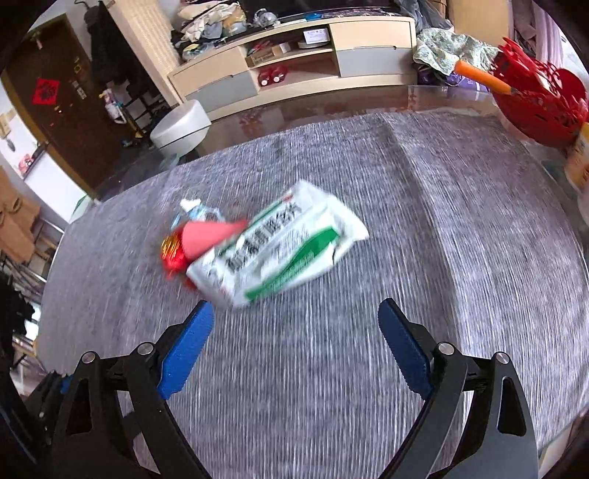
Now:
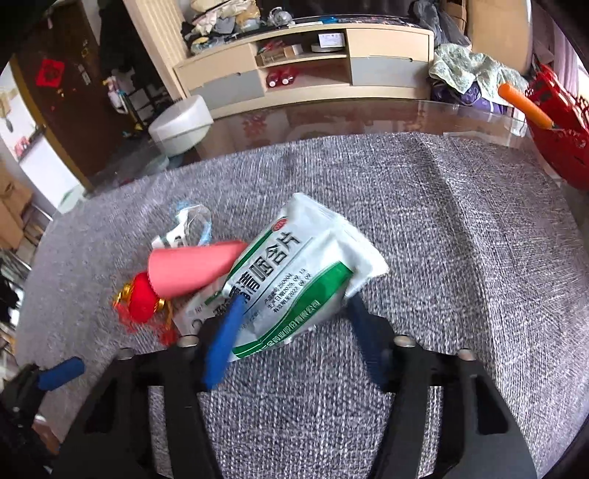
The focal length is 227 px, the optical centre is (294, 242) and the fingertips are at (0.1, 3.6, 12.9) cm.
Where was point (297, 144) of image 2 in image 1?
[284, 133]
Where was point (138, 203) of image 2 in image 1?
[159, 192]
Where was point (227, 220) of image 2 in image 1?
[234, 192]
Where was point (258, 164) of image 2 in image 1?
[255, 150]
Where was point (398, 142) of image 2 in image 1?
[364, 122]
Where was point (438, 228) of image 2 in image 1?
[394, 180]
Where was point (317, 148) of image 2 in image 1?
[299, 134]
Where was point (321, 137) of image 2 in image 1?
[303, 126]
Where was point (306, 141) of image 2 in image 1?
[291, 130]
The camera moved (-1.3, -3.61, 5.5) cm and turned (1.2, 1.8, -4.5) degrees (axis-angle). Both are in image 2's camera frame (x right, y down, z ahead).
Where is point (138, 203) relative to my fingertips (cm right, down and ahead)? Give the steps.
Match in image 1: (159, 192)
Lens distortion: too large to triangulate
Depth ≈ 22.7 cm
Right of the camera ≈ -18.9 cm
Down from the camera ≈ -4.8 cm
Offset = (right, down, depth) − fingertips = (-18.9, -4.8, 22.7) − (0.1, 3.6, 12.9) = (-19.0, -8.4, 9.8) cm
Between the fingers? no
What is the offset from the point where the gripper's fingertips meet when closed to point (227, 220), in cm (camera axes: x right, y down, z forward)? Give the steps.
Match in image 1: (234, 192)
Lens distortion: too large to triangulate
Depth ≈ 17.9 cm
Right of the camera = (x − centre x) × depth ÷ focal length = (227 − 294) × 17.9 ÷ 227 = -5.3 cm
Down from the camera = (y − centre y) × depth ÷ focal length = (220 − 242) × 17.9 ÷ 227 = -1.7 cm
Offset = (right, down, depth) − fingertips = (-5.3, -1.7, 17.9) − (0.1, 3.6, 12.9) = (-5.4, -5.3, 5.0) cm
Between the fingers? no
